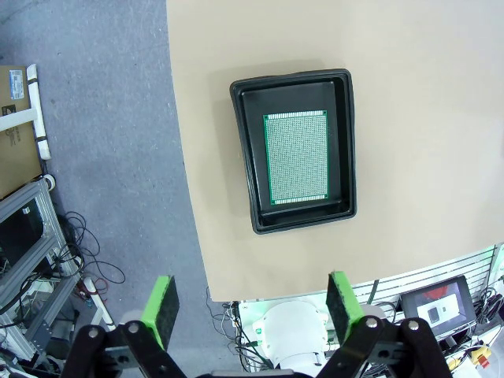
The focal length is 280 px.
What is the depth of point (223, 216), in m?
0.383
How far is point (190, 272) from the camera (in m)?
1.477
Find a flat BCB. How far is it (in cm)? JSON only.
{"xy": [296, 157], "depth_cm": 35.5}
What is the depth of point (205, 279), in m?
1.493
